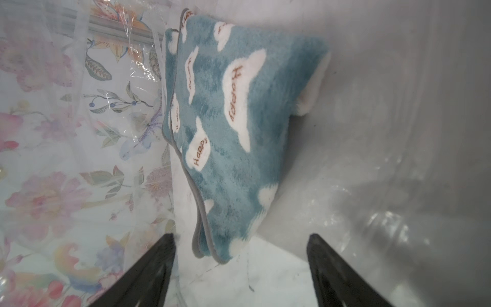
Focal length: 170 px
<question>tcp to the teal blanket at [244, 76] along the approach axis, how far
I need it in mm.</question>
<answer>71 mm.</answer>
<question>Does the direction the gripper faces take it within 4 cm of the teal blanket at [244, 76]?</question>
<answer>No.</answer>
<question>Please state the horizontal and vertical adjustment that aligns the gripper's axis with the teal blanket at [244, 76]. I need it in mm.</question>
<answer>2 mm to the right; 75 mm up.</answer>
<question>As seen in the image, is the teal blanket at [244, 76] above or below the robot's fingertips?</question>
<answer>Above.</answer>
